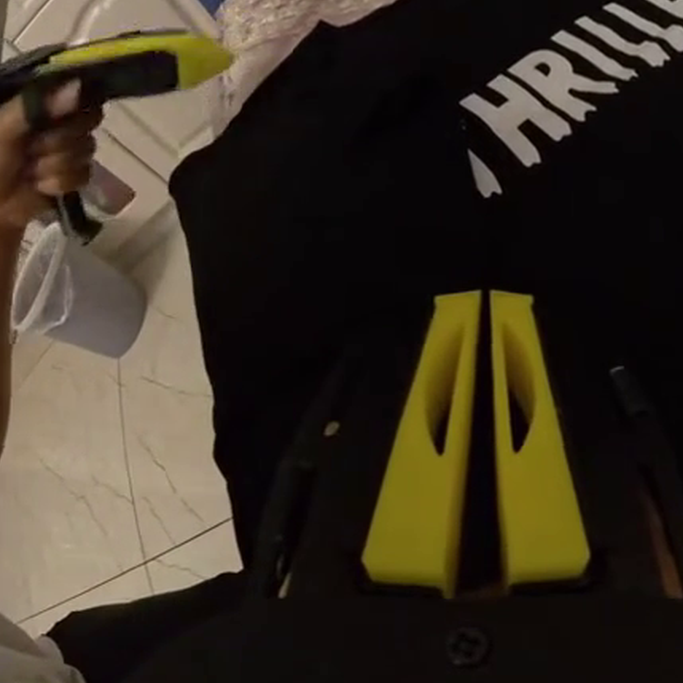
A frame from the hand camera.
- How much is the distance from the point at column 343, row 148 to the point at column 113, row 169, in cm? Round it.
- Roughly 185 cm.
- Estimate the distance that separates the point at column 421, row 274 and the point at column 545, row 290. (in cm) Round it.
- Roughly 10 cm.
- Compare the point at column 343, row 148 with the point at column 319, row 59: which one is closer to the camera?
- The point at column 343, row 148.
- When you look at this photo, can you tell me which of the two, the point at column 421, row 274 or the point at column 204, row 507, is positioned farther away from the camera that took it?
- The point at column 204, row 507.
- Find the distance between the point at column 113, row 169 and the camera. (in cm) Round it.
- Roughly 186 cm.
- The point at column 545, row 290: more than 60 cm from the lens or not?
- No.
- what is distance of the point at column 540, row 118 to the camera
(in cm) Round it.
- Roughly 31 cm.
